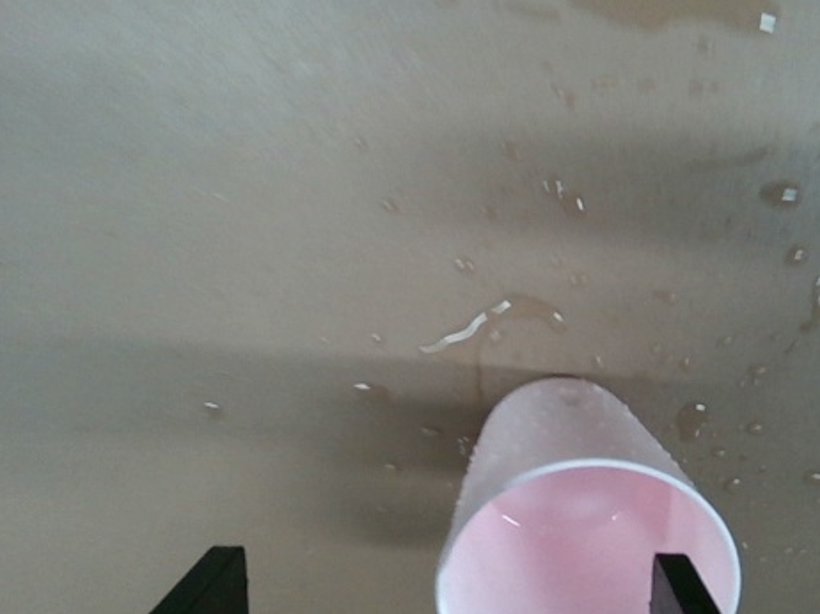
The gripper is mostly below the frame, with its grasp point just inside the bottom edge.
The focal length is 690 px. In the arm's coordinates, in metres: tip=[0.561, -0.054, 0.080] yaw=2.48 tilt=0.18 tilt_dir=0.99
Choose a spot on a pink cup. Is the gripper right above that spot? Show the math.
Pink cup: pixel (572, 495)
Where the gripper would land: (453, 549)
Error right in the image ~ 0.041 m
Error up in the image ~ -0.025 m (as if seen from straight overhead; perspective puts the point's pixel above the landing spot)
Image right, in the arm's axes = (cos(yaw), sin(yaw)) = (cos(2.48), sin(2.48)) = (-0.789, 0.614)
Image up, in the arm's axes = (-sin(yaw), cos(yaw)) = (-0.614, -0.789)
Move = error right * image right + error up * image up = 0.041 * (-0.789, 0.614) + (-0.025) * (-0.614, -0.789) = (-0.017, 0.045) m
Goal = tip + move = (0.561, -0.054) + (-0.017, 0.045) = (0.544, -0.009) m
Length of the move = sqrt((-0.017)**2 + 0.045**2) = 0.048 m
Lined up (within 0.02 m)? 0.048 >= 0.02, so no
